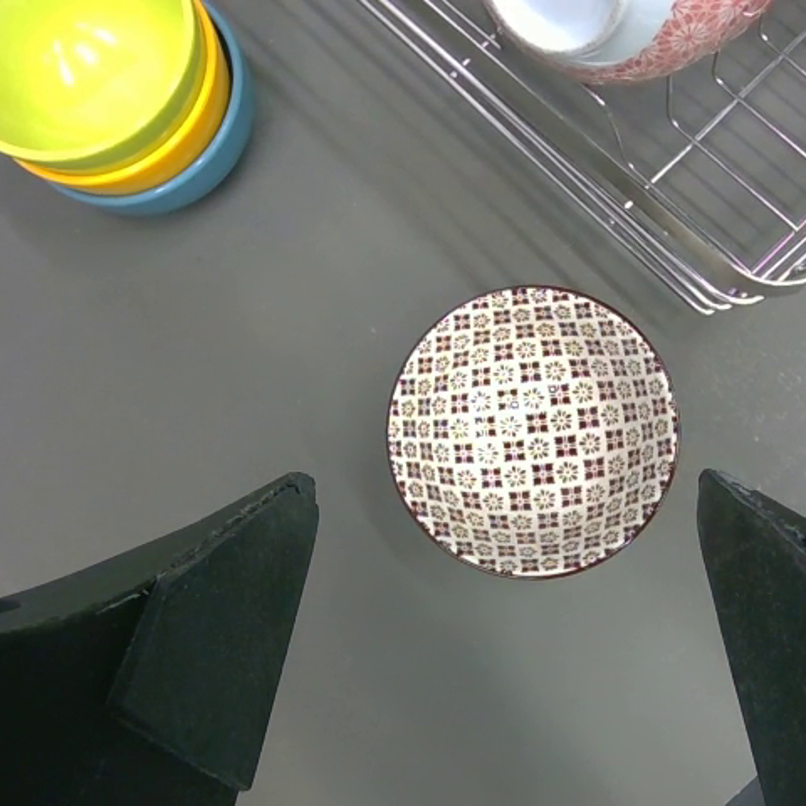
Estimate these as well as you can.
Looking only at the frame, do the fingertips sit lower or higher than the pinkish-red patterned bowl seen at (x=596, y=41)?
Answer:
lower
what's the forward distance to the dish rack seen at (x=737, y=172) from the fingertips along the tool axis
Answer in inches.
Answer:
around 8.6in
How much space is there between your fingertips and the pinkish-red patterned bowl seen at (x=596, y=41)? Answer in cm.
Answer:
around 13.8cm
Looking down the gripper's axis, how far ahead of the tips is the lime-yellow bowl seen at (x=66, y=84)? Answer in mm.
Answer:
around 224mm
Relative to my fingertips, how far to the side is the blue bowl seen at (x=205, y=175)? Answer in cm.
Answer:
14.5cm left
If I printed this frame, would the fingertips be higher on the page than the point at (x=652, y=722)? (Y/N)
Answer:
Y
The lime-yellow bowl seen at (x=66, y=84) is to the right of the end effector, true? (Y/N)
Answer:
N
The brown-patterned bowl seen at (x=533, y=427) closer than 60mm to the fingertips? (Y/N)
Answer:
N
